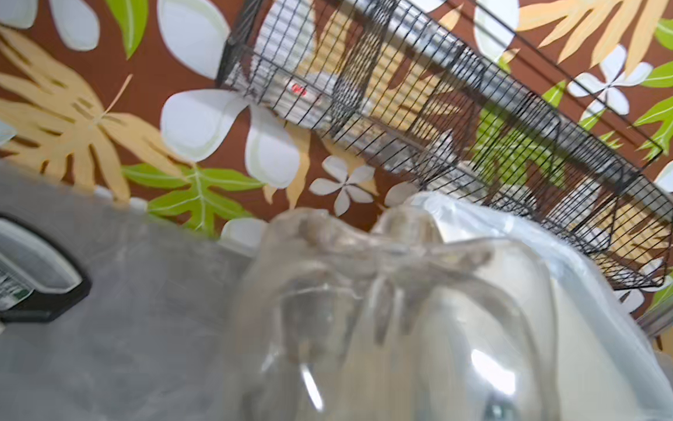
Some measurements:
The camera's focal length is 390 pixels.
What is the depth value of the spot at column 140, row 387?
[A] 71.0 centimetres
[B] 42.1 centimetres
=> [B]
distance camera the spot at column 164, row 55
[A] 306.3 centimetres
[B] 47.1 centimetres
[C] 87.9 centimetres
[D] 164.0 centimetres
=> [B]
What's the depth to the spot at column 628, row 325?
[A] 35.8 centimetres
[B] 16.5 centimetres
=> [A]
distance from camera to the spot at column 67, row 351?
[A] 41.4 centimetres
[B] 250.8 centimetres
[C] 75.4 centimetres
[D] 137.5 centimetres
=> [A]
What is the true 3D distance from the spot at column 183, row 393 to the spot at column 478, row 171?
[A] 46.0 centimetres
[B] 25.0 centimetres
=> [A]
What's the range from the camera to the spot at column 508, row 29?
[A] 30.1 centimetres
[B] 97.0 centimetres
[C] 44.4 centimetres
[D] 65.6 centimetres
=> [C]
